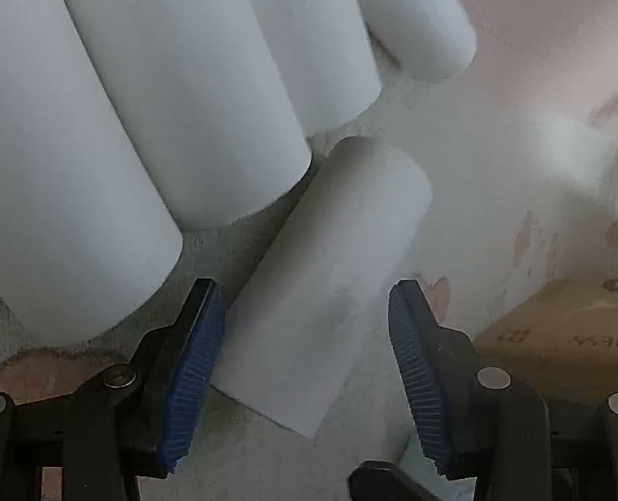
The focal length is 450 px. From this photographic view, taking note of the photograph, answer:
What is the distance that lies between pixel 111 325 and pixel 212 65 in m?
0.06

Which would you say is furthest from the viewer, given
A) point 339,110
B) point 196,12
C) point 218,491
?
point 218,491

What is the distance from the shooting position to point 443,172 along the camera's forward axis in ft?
0.84

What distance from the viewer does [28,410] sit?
0.07m

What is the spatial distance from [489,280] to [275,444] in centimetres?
22.8

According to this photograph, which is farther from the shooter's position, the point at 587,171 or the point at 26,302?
the point at 587,171

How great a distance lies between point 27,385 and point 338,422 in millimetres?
140

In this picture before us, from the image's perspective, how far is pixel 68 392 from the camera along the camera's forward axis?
110 millimetres

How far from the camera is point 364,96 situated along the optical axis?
131mm

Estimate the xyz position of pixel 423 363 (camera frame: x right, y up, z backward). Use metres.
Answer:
(0.023, -0.024, -0.090)

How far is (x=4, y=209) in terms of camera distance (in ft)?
0.22

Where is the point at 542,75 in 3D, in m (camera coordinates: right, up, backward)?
(0.218, 0.155, -0.357)

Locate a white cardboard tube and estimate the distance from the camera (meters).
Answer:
(333, 275), 0.129 meters

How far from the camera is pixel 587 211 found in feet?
1.68

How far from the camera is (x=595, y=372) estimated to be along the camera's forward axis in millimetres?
247

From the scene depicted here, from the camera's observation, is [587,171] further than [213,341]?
Yes

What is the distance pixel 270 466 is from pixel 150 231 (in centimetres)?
12.8

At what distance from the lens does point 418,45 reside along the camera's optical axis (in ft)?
0.57
